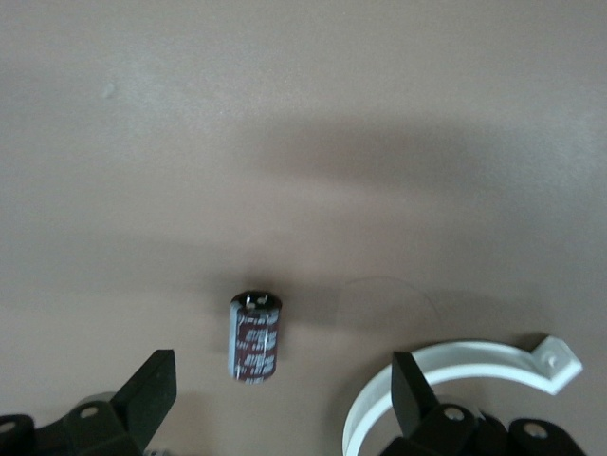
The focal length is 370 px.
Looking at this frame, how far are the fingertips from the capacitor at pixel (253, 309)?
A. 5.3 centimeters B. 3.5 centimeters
A
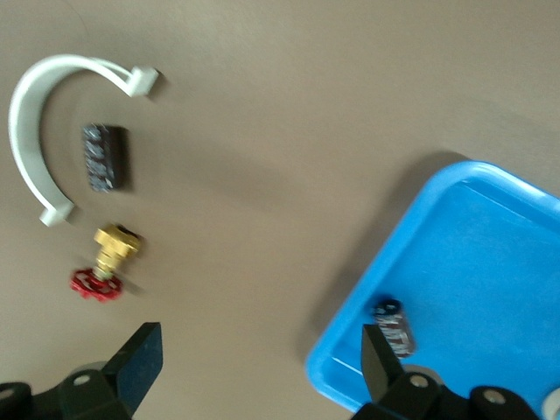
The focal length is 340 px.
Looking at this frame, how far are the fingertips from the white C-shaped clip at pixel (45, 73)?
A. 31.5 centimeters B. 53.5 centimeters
A
